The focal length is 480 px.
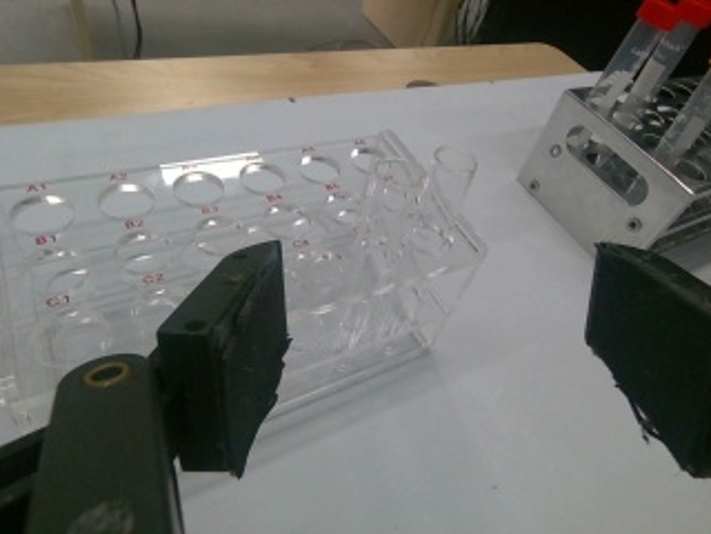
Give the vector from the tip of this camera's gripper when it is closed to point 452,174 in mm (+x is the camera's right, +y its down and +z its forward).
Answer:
(15, -32, 47)

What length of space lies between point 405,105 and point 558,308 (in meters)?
0.20

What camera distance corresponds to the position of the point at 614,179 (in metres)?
0.28

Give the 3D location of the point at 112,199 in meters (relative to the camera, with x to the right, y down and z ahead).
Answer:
(-0.081, -0.023, 0.168)

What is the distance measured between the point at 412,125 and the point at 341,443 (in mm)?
251

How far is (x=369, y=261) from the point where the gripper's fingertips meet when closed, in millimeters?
63

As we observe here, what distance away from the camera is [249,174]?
0.624ft

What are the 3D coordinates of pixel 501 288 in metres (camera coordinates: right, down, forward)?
(0.084, 0.012, 0.272)

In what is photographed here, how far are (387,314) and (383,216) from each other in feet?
0.14

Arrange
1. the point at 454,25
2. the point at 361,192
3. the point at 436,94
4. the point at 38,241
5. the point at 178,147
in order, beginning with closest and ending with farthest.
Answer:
the point at 38,241 → the point at 361,192 → the point at 178,147 → the point at 436,94 → the point at 454,25

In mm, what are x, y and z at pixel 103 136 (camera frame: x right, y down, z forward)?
(-147, -76, 291)

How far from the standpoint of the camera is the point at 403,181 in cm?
20.1

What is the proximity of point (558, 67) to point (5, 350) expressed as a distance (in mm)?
594

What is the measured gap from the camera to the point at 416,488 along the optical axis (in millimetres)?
191

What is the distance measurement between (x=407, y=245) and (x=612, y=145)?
0.569 ft

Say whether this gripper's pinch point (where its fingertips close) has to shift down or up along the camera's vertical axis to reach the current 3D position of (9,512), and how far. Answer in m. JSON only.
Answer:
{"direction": "down", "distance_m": 0.027}

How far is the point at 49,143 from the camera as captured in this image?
279mm

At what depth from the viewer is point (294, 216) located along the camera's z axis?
0.583ft

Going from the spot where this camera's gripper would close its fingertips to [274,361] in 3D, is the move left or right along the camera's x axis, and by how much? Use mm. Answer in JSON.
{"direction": "left", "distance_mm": 32}

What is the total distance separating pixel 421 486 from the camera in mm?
192

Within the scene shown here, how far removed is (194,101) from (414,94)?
172 mm

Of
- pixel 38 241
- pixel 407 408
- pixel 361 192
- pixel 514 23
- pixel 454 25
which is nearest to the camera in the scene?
pixel 38 241

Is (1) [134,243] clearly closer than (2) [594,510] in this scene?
Yes

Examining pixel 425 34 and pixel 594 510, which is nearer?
pixel 594 510

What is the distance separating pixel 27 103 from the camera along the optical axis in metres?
0.33

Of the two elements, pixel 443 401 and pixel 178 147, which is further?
pixel 178 147

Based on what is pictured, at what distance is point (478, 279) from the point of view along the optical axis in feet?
0.90
